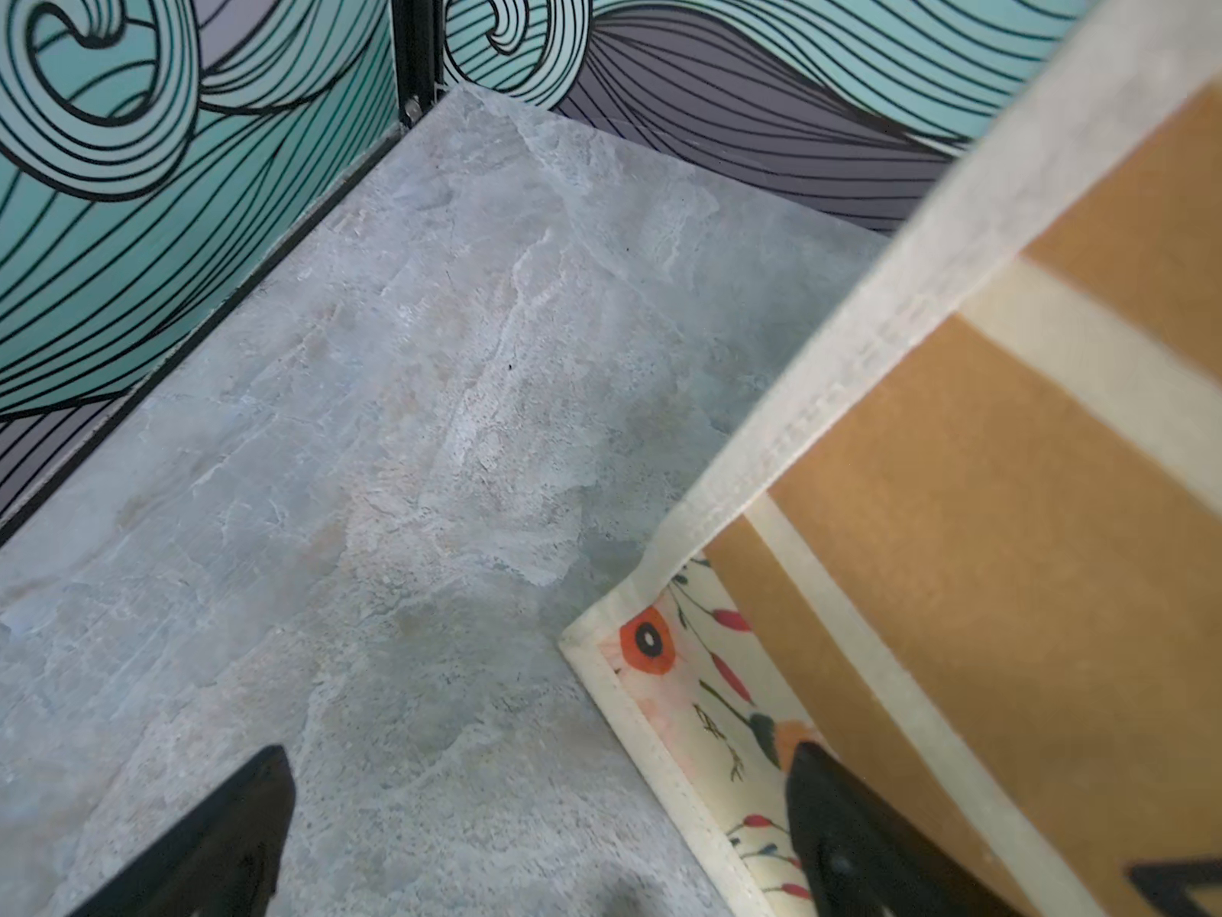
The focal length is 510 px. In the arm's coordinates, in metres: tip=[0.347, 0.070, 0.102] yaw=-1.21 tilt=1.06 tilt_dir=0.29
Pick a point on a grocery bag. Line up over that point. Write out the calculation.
Grocery bag: pixel (1009, 477)
Spot straight below the gripper: (499, 798)
Error right in the image ≈ 0.057 m
Error up in the image ≈ 0.028 m
Image right, in the arm's axes = (cos(yaw), sin(yaw)) = (cos(-1.21), sin(-1.21)) = (0.353, -0.936)
Image up, in the arm's axes = (-sin(yaw), cos(yaw)) = (0.936, 0.353)
Move = error right * image right + error up * image up = 0.057 * (0.353, -0.936) + 0.028 * (0.936, 0.353) = (0.046, -0.043) m
Goal = tip + move = (0.347, 0.070) + (0.046, -0.043) = (0.393, 0.027) m
Length of the move = sqrt(0.046^2 + (-0.043)^2) = 0.063 m
Lined up before the move (within 0.02 m)? 0.063 >= 0.02, so no
